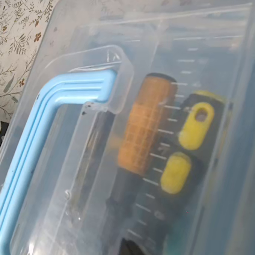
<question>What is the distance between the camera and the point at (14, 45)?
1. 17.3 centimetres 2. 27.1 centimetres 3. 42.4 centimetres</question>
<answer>3</answer>
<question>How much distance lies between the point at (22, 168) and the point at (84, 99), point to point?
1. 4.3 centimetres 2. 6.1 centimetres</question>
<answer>2</answer>
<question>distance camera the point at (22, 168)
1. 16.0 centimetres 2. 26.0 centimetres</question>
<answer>1</answer>
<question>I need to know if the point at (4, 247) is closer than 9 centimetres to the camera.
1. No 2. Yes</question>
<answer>1</answer>
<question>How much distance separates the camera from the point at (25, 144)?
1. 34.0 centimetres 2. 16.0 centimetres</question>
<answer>2</answer>
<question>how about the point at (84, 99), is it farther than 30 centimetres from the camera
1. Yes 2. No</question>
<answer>2</answer>
